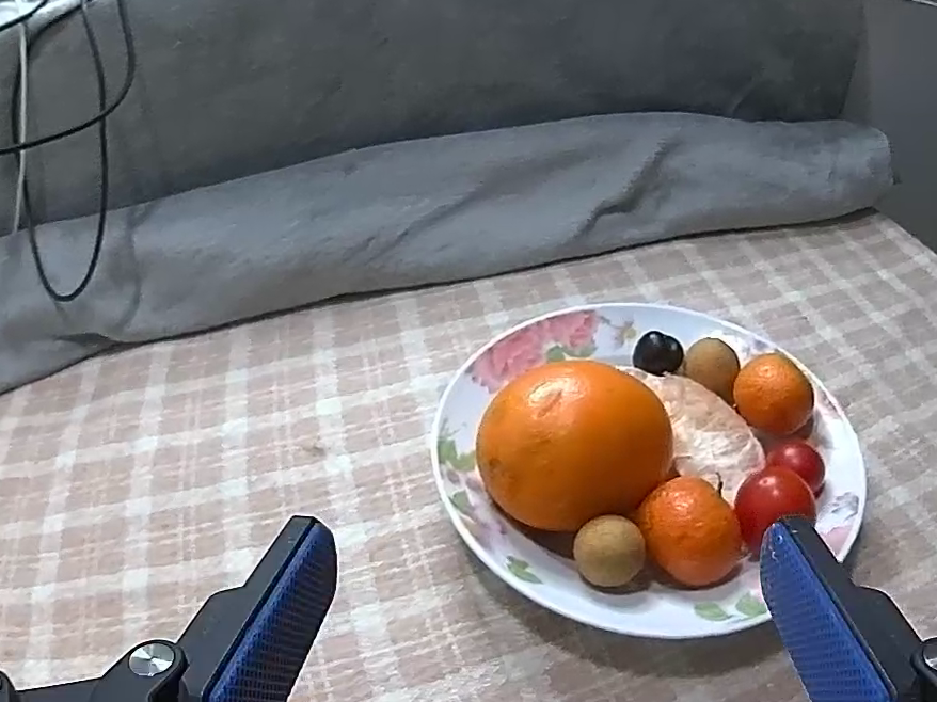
Query: If the photo is cropped starting at the upper edge, would the brown longan be removed before the peeled citrus segment?
Result: no
Query: To centre the peeled citrus segment in a zoomed-in view, which direction should the view window pan, left or right?
Result: right
